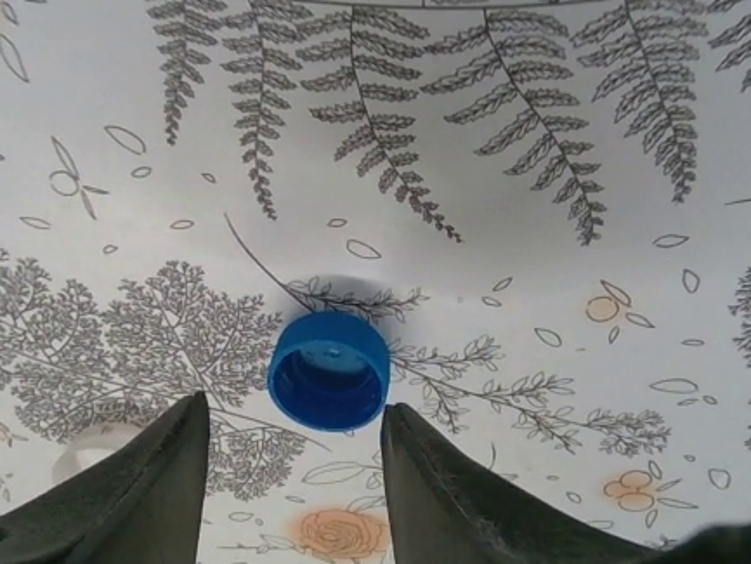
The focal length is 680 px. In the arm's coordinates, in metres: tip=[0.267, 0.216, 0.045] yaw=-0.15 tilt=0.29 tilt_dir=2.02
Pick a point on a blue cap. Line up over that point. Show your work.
Blue cap: pixel (330, 361)
Where the gripper would land: (310, 350)
Gap right in the picture: about 0.004 m
Gap up in the picture: about -0.009 m
Picture right, in the arm's axes = (cos(yaw), sin(yaw)) = (cos(-0.15), sin(-0.15)) = (0.989, -0.149)
Picture up, in the arm's axes = (-sin(yaw), cos(yaw)) = (0.149, 0.989)
Move = gap right * picture right + gap up * picture up = 0.004 * (0.989, -0.149) + (-0.009) * (0.149, 0.989) = (0.003, -0.009) m
Goal = tip + move = (0.267, 0.216) + (0.003, -0.009) = (0.270, 0.207) m
Length of the move = sqrt(0.003^2 + (-0.009)^2) = 0.009 m
Lined up before moving (within 0.02 m)? 0.009 < 0.02, so yes
